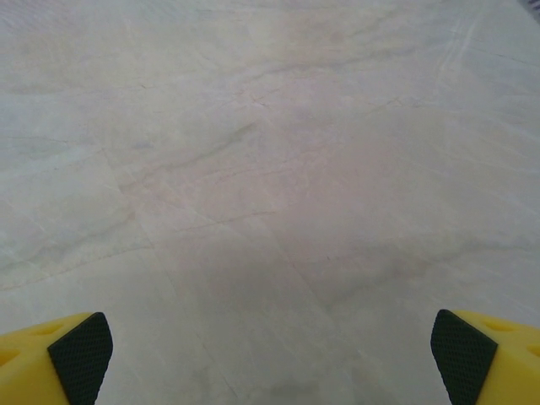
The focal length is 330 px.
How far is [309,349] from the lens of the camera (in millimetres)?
148

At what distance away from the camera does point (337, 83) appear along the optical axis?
24.1cm

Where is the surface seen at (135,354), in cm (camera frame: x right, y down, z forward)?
(-6.0, 6.9, 15.0)

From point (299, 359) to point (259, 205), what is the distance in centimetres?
8.3

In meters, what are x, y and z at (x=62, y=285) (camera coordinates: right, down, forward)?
(-0.105, 0.042, 0.169)

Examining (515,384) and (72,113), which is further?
(72,113)

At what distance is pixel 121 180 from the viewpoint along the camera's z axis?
0.203 metres

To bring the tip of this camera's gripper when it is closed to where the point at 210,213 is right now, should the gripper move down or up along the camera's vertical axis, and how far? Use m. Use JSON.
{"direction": "up", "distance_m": 0.030}

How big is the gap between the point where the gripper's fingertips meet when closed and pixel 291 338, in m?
0.064

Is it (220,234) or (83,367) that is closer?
(83,367)

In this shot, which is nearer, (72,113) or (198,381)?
(198,381)

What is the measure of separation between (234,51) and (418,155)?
0.541ft

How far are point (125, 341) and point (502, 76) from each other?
0.969 feet

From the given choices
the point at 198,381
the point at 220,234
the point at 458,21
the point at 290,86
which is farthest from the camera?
the point at 458,21

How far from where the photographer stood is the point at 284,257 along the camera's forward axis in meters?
0.172

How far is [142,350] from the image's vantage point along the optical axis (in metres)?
0.151

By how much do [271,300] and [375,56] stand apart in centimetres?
20.4

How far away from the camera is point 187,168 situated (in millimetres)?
206

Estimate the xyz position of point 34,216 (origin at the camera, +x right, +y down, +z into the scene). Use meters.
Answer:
(-0.136, 0.007, 0.192)

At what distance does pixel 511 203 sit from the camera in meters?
0.183

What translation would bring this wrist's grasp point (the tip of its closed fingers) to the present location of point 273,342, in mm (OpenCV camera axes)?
(2, 28, 57)

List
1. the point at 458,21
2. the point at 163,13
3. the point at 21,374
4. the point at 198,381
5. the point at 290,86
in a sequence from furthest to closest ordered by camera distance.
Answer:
the point at 163,13
the point at 458,21
the point at 290,86
the point at 198,381
the point at 21,374

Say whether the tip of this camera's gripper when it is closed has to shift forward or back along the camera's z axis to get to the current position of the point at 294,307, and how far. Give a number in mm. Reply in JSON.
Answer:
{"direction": "forward", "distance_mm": 65}

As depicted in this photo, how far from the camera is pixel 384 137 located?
212 millimetres

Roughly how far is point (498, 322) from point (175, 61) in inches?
10.46

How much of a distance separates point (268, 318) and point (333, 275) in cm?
3.9

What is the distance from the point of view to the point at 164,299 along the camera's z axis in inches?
6.42
